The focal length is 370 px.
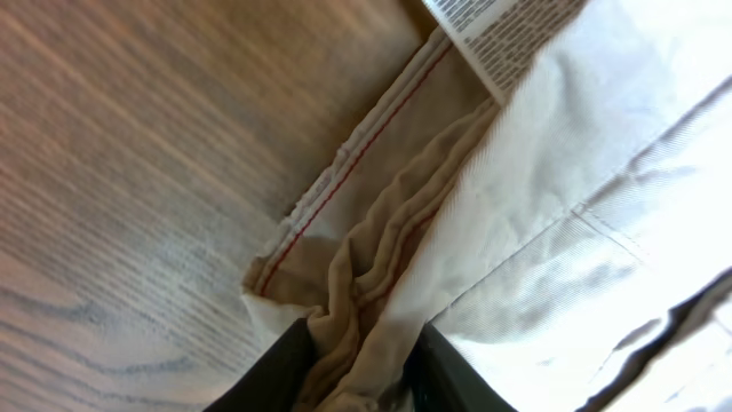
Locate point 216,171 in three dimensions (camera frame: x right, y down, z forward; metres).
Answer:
(-0.050, -0.012, 0.123)

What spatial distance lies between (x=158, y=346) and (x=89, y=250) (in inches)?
1.67

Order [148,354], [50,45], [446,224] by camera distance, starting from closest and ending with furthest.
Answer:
[446,224] → [50,45] → [148,354]

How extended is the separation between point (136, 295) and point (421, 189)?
0.107 m

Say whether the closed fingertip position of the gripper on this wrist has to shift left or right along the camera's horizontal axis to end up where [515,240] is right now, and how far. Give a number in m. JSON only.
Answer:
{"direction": "right", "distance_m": 0.038}

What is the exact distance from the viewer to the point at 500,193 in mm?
89

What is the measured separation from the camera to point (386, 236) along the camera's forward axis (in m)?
0.107

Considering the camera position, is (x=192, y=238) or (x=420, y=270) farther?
(x=192, y=238)

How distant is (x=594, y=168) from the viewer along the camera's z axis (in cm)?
9.0

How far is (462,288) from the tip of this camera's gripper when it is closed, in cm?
2.8

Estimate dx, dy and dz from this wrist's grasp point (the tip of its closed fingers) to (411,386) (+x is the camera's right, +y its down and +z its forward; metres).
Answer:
(0.011, 0.010, -0.005)

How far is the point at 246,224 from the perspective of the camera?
128 mm

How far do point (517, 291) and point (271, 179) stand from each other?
8.3 centimetres

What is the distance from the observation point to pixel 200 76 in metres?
0.115

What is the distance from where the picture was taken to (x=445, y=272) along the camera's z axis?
9.1 centimetres

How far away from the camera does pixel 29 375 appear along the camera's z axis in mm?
136

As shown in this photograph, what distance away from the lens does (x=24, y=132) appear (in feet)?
0.374

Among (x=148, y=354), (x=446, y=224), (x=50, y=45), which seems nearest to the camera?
(x=446, y=224)

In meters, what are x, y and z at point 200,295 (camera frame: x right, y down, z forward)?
(-0.060, 0.032, 0.133)

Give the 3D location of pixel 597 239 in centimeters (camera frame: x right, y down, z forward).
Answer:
(5.8, 0.8, 9.4)

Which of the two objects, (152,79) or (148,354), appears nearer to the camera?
(152,79)

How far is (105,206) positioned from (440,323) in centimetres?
11.3

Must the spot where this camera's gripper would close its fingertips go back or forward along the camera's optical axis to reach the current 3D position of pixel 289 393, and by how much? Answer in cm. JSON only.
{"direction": "back", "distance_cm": 2.6}

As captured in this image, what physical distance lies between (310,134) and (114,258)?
0.080m

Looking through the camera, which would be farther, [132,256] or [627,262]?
[132,256]

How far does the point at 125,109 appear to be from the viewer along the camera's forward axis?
115 mm
